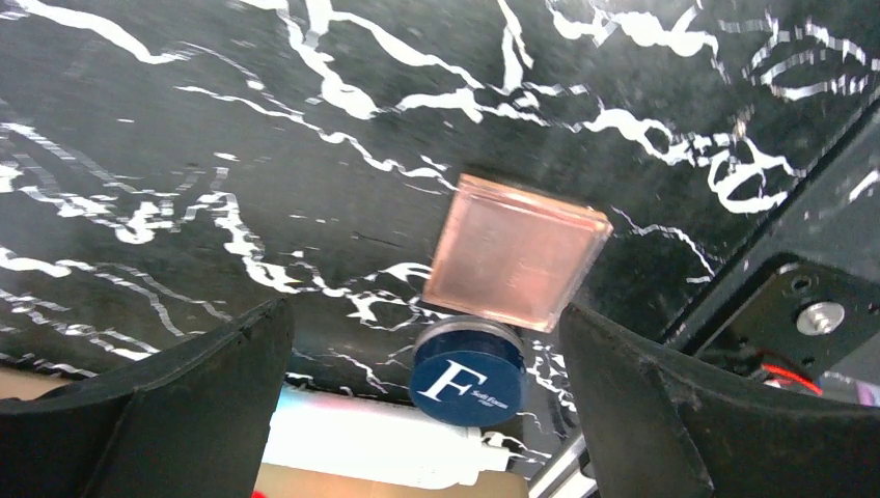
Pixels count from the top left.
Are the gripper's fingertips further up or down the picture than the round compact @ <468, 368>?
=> up
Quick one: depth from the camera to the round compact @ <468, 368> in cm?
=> 22.7 cm
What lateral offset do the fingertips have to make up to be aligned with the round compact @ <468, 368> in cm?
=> right by 2.1 cm
